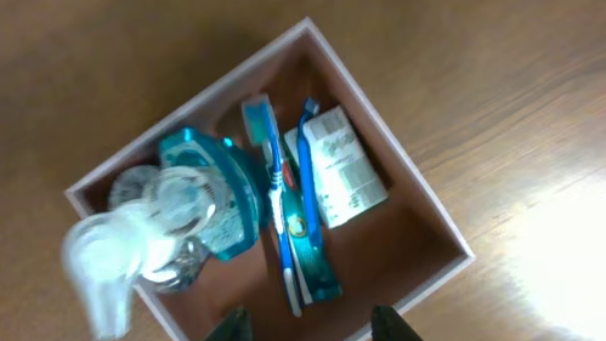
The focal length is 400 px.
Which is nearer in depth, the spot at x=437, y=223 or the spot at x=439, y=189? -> The spot at x=437, y=223.
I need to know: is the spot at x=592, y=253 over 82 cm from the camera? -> No.
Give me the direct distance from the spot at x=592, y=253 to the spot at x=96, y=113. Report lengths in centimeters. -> 46.1 cm.
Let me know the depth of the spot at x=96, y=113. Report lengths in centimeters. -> 34.8 cm.
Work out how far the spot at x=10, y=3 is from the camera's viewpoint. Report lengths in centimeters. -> 35.0 cm.
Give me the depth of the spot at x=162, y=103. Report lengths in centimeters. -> 34.8 cm.
